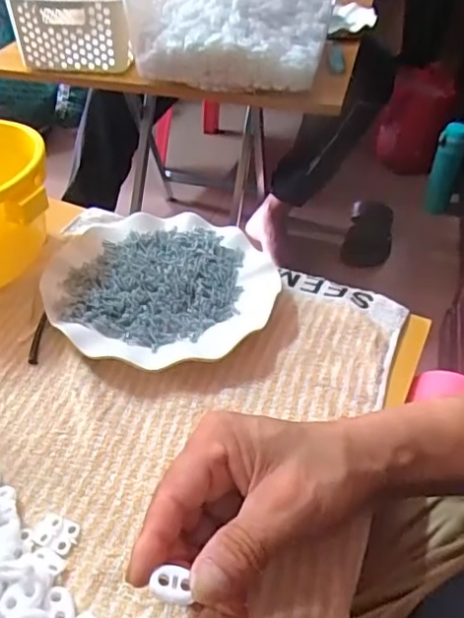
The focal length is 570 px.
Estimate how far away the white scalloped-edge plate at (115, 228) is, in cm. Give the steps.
Edges: (39, 284), (280, 291)
Real size ~ 20.5 cm
Size in the image = sqrt((280 - 39)**2 + (291 - 284)**2) = 241 px
Distance from the camera = focal length * real size / size in the image = 570 * 20.5 / 241 = 48.5 cm
